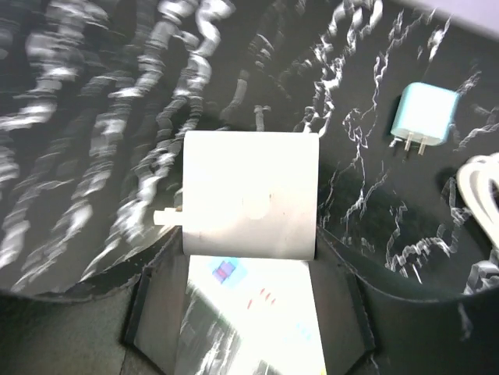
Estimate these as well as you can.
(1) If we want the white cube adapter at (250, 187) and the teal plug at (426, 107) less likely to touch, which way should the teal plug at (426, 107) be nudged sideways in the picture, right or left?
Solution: right
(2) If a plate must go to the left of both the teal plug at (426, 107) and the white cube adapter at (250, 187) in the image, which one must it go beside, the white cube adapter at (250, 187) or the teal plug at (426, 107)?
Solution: the white cube adapter
